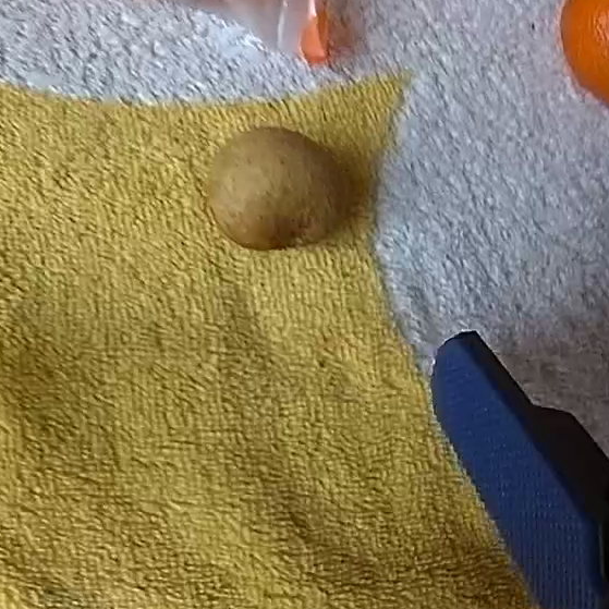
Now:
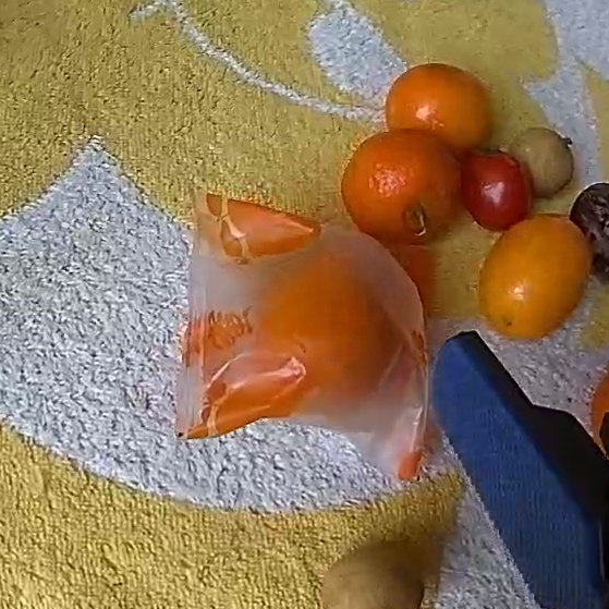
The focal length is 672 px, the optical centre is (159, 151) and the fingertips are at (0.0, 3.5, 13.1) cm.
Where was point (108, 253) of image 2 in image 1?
out of view
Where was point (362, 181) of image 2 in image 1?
out of view
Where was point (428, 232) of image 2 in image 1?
out of view
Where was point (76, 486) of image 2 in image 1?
out of view
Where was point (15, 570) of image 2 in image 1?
out of view
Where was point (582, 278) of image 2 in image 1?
out of view
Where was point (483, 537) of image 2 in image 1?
[433, 162]
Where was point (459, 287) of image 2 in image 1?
out of view
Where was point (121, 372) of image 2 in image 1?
out of view
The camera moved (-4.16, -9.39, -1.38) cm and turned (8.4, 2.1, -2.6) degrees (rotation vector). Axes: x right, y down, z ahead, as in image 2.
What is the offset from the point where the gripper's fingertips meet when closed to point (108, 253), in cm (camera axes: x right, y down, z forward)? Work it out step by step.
In image 1: out of view, so can't triangulate
Depth ≈ 21.8 cm
Right of the camera = (x - centre x) × depth / focal length = (108 - 159) × 21.8 / 672 = -1.7 cm
Down from the camera = (y - centre y) × depth / focal length = (253 - 151) × 21.8 / 672 = 3.3 cm
Offset = (right, down, depth) - fingertips = (-1.7, 3.3, 21.8) - (0.0, 3.5, 13.1) = (-1.7, -0.2, 8.7) cm
Would closing now pinch that exact spot? no
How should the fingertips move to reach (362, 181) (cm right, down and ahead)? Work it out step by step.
In image 1: out of view, so can't triangulate
Depth ≈ 20.8 cm
Right of the camera ≈ 6.5 cm
Down from the camera ≈ 1.0 cm
Offset = (right, down, depth) - fingertips = (6.5, 1.0, 20.8) - (0.0, 3.5, 13.1) = (6.5, -2.5, 7.7) cm
Would closing now pinch that exact spot? no
